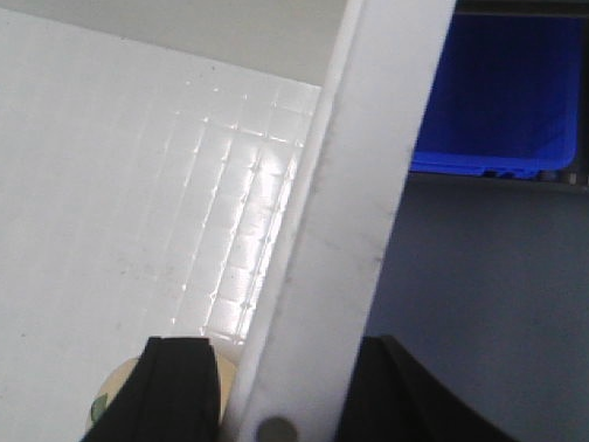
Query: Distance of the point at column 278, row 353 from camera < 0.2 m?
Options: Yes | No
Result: Yes
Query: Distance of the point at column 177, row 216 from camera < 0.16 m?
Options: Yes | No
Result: No
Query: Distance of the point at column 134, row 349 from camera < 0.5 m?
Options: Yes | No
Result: Yes
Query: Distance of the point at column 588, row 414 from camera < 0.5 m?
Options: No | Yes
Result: No
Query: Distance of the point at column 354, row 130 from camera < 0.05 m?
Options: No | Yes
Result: No
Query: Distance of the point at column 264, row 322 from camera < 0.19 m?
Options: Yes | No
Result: Yes
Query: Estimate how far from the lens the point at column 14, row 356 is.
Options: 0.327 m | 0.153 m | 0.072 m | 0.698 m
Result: 0.327 m
